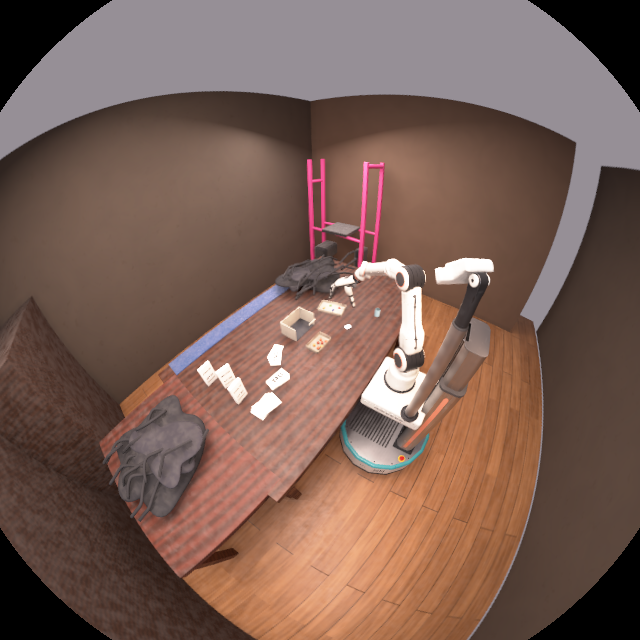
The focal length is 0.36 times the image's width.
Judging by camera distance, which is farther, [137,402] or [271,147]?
[271,147]

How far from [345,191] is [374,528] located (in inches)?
140.02

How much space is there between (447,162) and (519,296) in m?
1.787

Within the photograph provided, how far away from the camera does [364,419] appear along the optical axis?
4.769 feet

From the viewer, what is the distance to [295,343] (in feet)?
4.532

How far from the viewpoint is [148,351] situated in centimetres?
188.3

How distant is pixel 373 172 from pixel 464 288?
1854 millimetres

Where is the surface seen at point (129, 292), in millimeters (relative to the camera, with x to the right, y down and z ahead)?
(-1683, -243, 1534)

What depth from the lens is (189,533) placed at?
549 millimetres

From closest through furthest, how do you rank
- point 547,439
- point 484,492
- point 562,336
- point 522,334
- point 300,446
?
point 300,446
point 484,492
point 547,439
point 562,336
point 522,334

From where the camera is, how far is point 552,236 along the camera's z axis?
1.442m

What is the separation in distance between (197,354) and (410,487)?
1730 millimetres

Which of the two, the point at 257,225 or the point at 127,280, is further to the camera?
the point at 257,225

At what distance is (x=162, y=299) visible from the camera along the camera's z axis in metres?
1.862

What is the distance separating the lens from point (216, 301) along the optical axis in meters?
2.462

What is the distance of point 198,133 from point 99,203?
1.059m

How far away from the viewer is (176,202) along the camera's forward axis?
5.213ft

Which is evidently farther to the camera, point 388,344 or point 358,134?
point 358,134

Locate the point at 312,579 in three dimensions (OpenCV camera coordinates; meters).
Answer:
(-0.047, 1.643, 0.778)

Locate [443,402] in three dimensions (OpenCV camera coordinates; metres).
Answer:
(0.519, 0.347, 0.829)

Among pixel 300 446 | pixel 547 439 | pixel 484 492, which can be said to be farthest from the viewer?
pixel 547 439

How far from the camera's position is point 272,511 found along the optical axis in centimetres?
116.3

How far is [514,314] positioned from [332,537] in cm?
307.3
